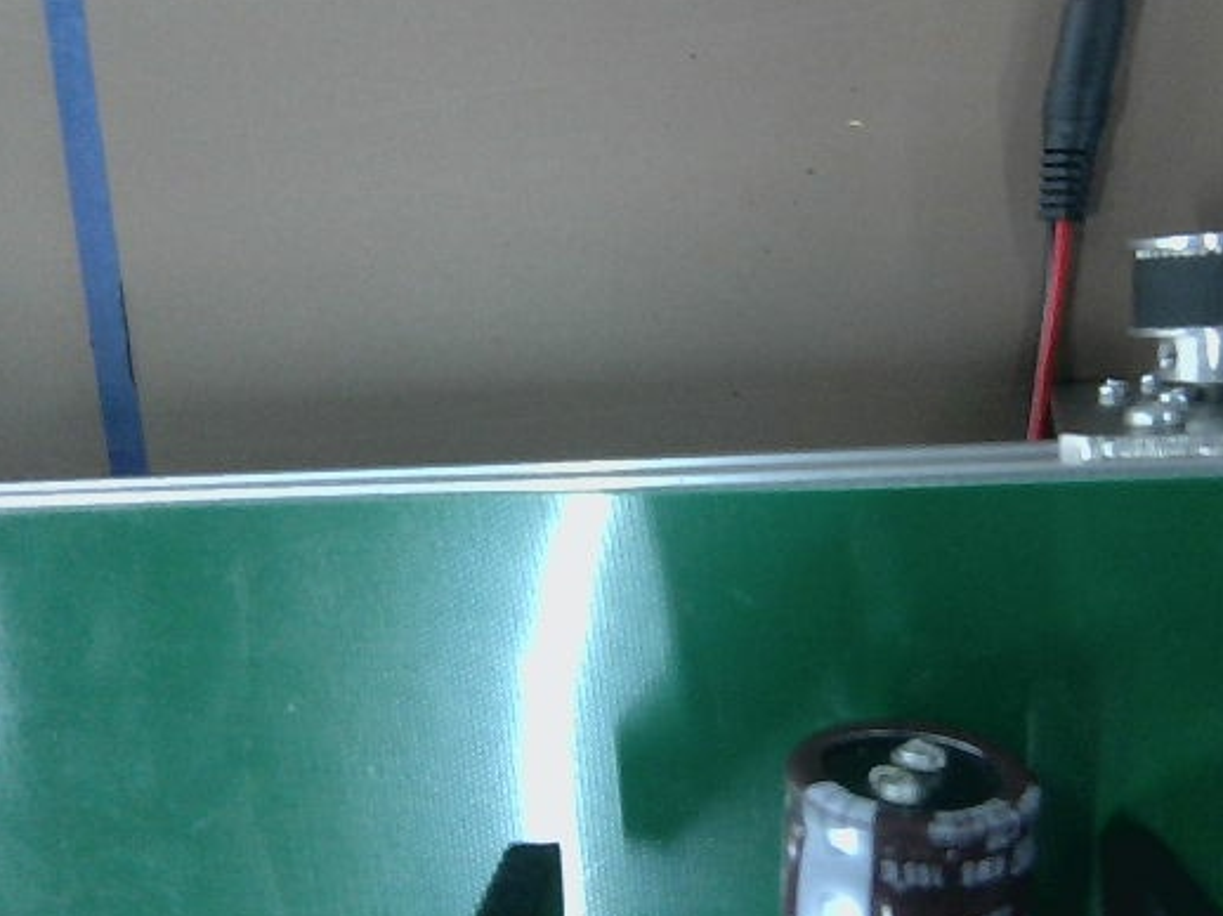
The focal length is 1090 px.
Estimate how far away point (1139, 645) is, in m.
0.139
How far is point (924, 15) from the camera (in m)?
0.195
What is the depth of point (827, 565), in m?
0.146
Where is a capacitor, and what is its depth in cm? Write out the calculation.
Location: (917, 891)
Edge pixels: (783, 881), (1033, 892)
Size in the image = √((1033 − 783)² + (892 − 881)²) = 250 px
Real size ≈ 2.8 cm
Distance from the camera = focal length × real size ÷ size in the image = 1090 × 2.8 ÷ 250 = 12.2 cm
